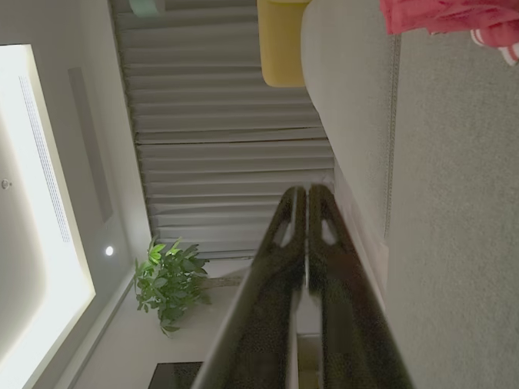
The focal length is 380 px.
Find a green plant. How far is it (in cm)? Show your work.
Position in the image: (171, 274)
Edges: (135, 292), (201, 283)
Apparent size = sqrt((201 - 135)^2 + (292 - 283)^2) = 67 px
Real size: about 58.3 cm
Depth = focal length * real size / apparent size = 380 * 58.3 / 67 = 330.7 cm
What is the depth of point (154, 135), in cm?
383.3
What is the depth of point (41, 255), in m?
2.987
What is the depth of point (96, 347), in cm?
318.9
